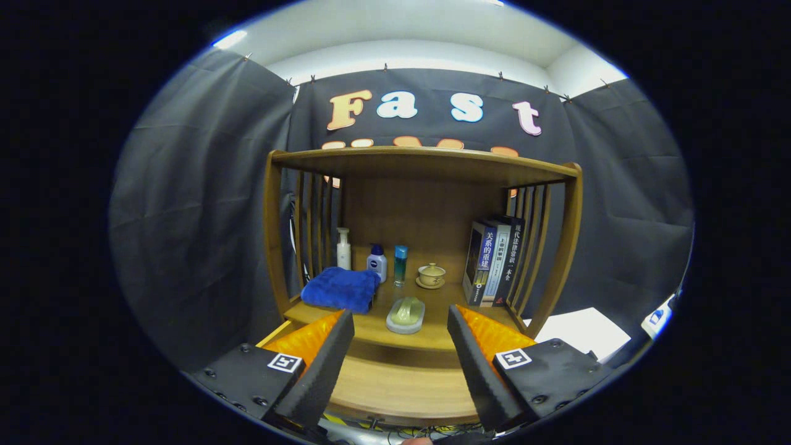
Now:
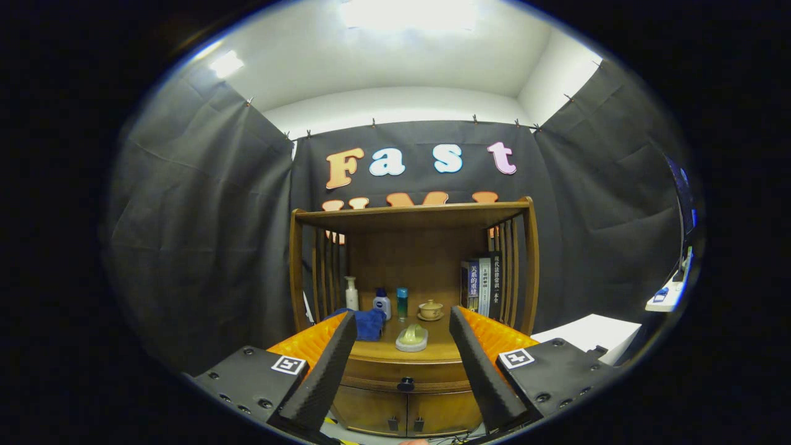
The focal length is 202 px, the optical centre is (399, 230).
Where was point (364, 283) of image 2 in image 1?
[358, 237]
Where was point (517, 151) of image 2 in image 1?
[544, 114]
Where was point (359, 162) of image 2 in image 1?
[366, 103]
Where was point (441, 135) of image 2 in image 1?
[462, 84]
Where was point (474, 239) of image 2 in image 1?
[492, 198]
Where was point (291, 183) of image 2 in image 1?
[290, 126]
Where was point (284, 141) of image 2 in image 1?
[285, 86]
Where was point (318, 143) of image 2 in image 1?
[322, 87]
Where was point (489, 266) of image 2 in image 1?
[507, 236]
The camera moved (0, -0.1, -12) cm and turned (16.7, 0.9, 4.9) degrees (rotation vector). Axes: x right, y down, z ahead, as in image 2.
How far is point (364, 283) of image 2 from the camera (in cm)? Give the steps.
Same point in image 1: (358, 237)
Lens distortion: too large to triangulate
Estimated depth ~ 79.7 cm
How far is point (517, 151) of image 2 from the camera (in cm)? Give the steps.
Same point in image 1: (544, 114)
Lens distortion: too large to triangulate
Estimated depth ~ 122.1 cm
